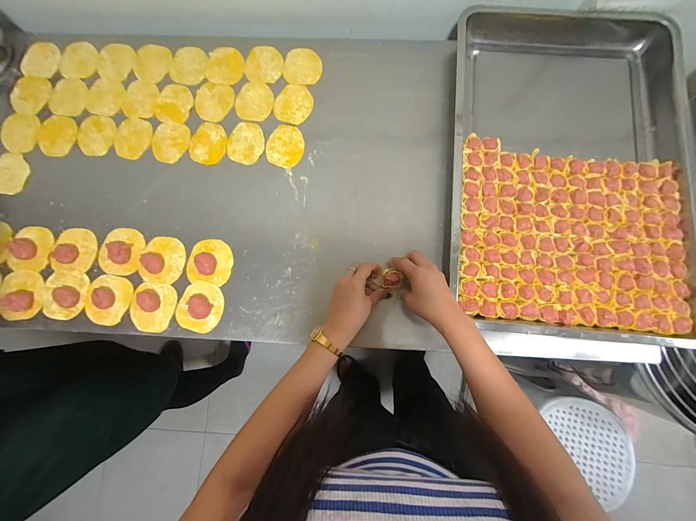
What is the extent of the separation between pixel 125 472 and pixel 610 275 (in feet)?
6.130

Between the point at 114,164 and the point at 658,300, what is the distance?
0.958m

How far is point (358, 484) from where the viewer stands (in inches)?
8.15

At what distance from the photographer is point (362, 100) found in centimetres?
56.9

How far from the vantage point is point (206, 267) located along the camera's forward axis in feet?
1.687

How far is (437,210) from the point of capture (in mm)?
539

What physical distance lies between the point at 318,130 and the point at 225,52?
0.259m

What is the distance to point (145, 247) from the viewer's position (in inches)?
20.78

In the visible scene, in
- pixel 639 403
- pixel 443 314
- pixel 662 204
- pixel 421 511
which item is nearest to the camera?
pixel 421 511

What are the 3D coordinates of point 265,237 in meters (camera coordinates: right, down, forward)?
(-0.147, -0.041, 0.530)

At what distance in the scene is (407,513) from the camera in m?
0.187

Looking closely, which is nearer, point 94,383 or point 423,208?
point 423,208

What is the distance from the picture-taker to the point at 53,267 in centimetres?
52.7

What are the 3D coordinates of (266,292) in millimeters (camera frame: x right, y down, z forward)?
(-141, 55, 516)

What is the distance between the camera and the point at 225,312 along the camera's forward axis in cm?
51.0

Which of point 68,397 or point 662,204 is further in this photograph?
point 68,397

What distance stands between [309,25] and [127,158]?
17.57 inches

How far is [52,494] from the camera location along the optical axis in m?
0.538

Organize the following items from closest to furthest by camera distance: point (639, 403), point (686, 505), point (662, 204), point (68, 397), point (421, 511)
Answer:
point (421, 511) → point (662, 204) → point (68, 397) → point (639, 403) → point (686, 505)

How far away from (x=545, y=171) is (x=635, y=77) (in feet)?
0.939

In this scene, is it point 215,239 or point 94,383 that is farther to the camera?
point 94,383

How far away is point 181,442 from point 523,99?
1.889 meters

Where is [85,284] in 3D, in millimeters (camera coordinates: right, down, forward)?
(-464, 42, 524)
